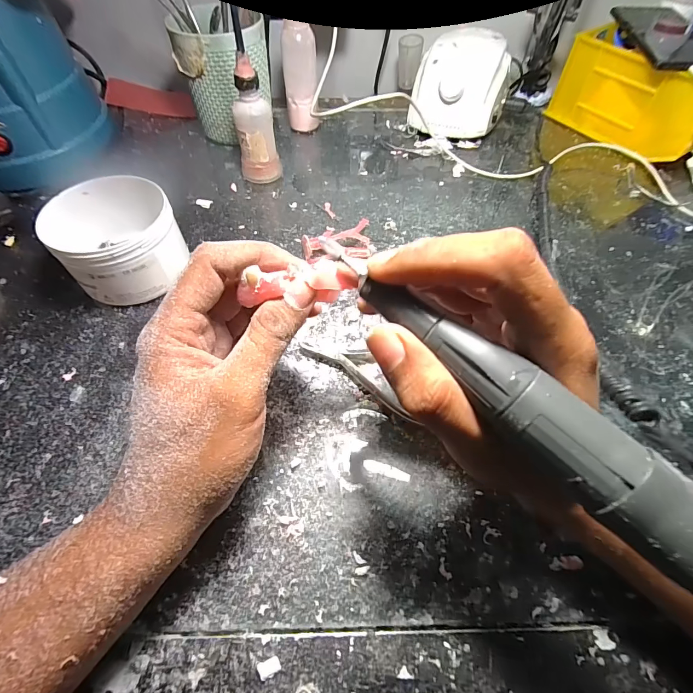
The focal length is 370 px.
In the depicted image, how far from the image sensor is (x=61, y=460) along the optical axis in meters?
0.241

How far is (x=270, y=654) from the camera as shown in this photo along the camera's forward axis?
0.189 meters

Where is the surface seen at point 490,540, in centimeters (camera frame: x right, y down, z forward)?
(8.4, 11.3, 21.7)

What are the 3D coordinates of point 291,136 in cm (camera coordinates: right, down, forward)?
(-6.9, -26.3, 46.6)

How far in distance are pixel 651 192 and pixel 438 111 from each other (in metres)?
0.253

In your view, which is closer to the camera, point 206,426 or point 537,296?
point 537,296

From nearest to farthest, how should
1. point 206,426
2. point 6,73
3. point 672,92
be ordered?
point 206,426, point 6,73, point 672,92

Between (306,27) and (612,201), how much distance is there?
0.375 meters

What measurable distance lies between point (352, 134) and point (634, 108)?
1.054ft

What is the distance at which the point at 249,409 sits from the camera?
16.1cm

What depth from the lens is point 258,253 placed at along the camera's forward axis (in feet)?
0.580

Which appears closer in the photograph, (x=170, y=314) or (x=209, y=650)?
(x=170, y=314)

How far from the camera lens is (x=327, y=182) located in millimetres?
414

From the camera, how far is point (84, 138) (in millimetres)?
410

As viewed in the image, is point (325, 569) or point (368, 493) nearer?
point (325, 569)

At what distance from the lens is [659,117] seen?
0.408m

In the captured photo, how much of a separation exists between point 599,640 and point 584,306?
237 millimetres

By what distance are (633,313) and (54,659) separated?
1.374ft

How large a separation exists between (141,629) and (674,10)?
0.801 metres

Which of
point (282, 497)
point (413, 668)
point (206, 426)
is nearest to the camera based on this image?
point (206, 426)

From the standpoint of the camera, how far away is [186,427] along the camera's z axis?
0.156 m

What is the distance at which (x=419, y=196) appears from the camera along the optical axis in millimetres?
403

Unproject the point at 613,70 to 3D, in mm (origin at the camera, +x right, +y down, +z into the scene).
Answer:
(298, -308, 417)
